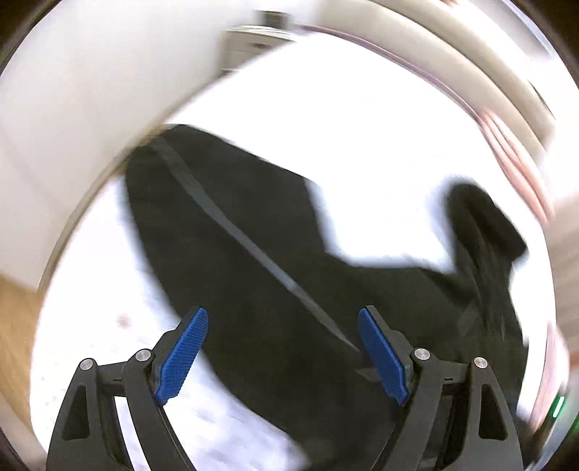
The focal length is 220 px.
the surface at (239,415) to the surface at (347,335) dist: 13.6 centimetres
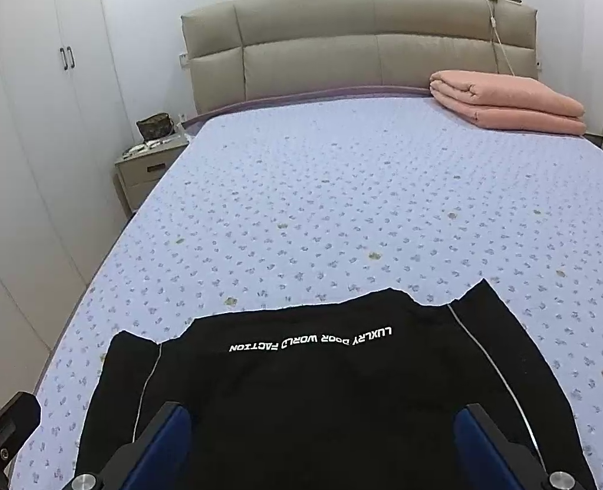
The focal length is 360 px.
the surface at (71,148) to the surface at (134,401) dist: 169.3 centimetres
